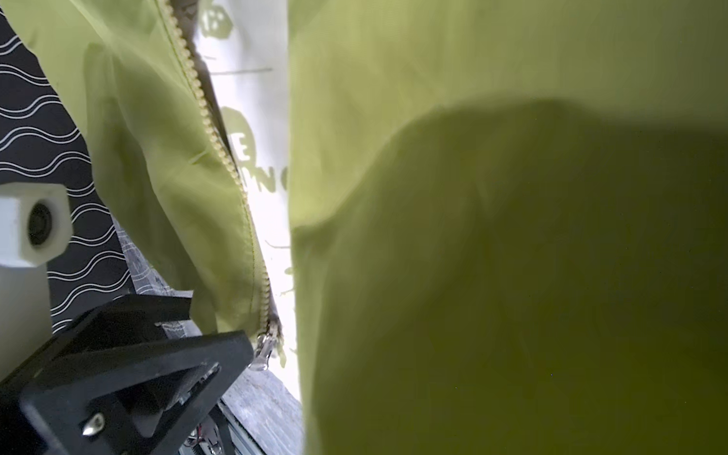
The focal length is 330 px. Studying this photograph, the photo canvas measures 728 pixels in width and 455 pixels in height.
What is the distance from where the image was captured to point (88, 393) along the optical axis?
5.29 inches

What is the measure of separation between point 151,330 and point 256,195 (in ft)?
0.37

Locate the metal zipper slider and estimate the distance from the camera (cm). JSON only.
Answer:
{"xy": [267, 351], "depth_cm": 19.2}

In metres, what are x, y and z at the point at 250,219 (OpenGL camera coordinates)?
(-0.056, 0.004, -0.163)

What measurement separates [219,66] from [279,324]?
0.406ft

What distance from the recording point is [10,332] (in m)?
0.15

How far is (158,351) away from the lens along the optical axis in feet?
0.48

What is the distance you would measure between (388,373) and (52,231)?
0.18m

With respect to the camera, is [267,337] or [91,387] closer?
[91,387]

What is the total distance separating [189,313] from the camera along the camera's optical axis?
0.623ft

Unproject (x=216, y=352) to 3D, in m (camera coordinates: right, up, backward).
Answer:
(-0.067, -0.053, -0.154)

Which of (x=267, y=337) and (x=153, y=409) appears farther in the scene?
(x=267, y=337)

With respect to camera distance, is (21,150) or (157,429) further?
(21,150)

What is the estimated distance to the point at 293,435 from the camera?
0.23 metres

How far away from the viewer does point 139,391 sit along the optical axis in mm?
151

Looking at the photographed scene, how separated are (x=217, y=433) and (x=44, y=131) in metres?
0.50

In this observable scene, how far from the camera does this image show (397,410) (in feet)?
0.26

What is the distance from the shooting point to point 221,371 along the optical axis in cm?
16.0
